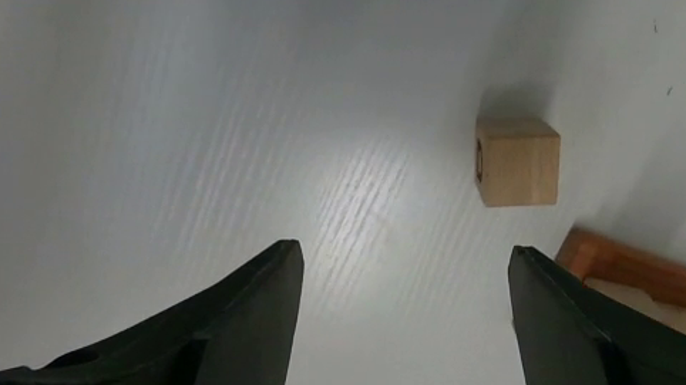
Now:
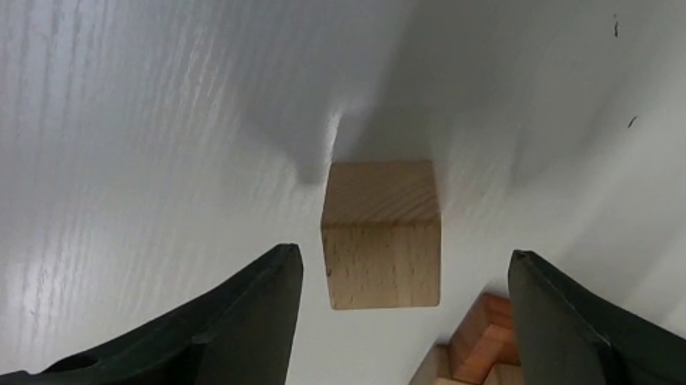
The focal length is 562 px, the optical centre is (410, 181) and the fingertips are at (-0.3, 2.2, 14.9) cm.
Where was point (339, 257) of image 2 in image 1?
[494, 161]
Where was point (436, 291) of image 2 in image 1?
[555, 194]
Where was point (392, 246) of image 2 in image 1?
[529, 153]
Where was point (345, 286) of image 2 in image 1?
[495, 185]
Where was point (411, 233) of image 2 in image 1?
[542, 143]
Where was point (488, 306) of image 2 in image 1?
[578, 234]
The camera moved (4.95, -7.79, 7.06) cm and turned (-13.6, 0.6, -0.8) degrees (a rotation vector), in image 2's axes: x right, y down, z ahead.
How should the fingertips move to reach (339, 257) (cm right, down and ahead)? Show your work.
Match in image 1: (494, 161)
Lens distortion: small
Without the rotation = (494, 161) rotated by (13.6, -0.6, 0.8) degrees = (492, 25)
Parallax in y = 25 - 257 = -232 px
Pixels from centre = 25 - 181 = -156 px
Depth = (focal length * move down - pixels from centre * move ahead) / parallax = (562 * (-7.79) - (-156) * 7.06) / (-232) = (-4377.98 - (-1101.36)) / (-232) = -3276.62 / (-232) = 14.1 cm
Right of the camera = (x - centre x) * depth / focal length = (339 - 410) * 14.1 / 562 = -1.8 cm
Down from the camera = (y - centre y) * depth / focal length = (257 - 181) * 14.1 / 562 = 1.9 cm
Offset = (right, down, depth) - fingertips = (-1.8, 1.9, 14.1) - (-0.3, 2.2, 14.9) = (-1.5, -0.3, -0.8) cm
Between the fingers? yes
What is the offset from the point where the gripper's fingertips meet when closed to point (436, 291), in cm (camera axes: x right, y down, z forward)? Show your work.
Match in image 1: (555, 194)
Lens distortion: small
Without the rotation = (555, 194) rotated by (13.6, -0.6, 0.8) degrees = (553, 61)
Parallax in y = 61 - 291 = -230 px
Pixels from centre = 61 - 181 = -120 px
Depth = (focal length * move down - pixels from centre * move ahead) / parallax = (562 * (-7.79) - (-120) * 7.06) / (-230) = (-4377.98 - (-847.2)) / (-230) = -3530.78 / (-230) = 15.4 cm
Right of the camera = (x - centre x) * depth / focal length = (436 - 410) * 15.4 / 562 = 0.7 cm
Down from the camera = (y - centre y) * depth / focal length = (291 - 181) * 15.4 / 562 = 3.0 cm
Offset = (right, down, depth) - fingertips = (0.7, 3.0, 15.4) - (-0.3, 2.2, 14.9) = (1.0, 0.8, 0.5) cm
Between the fingers? yes
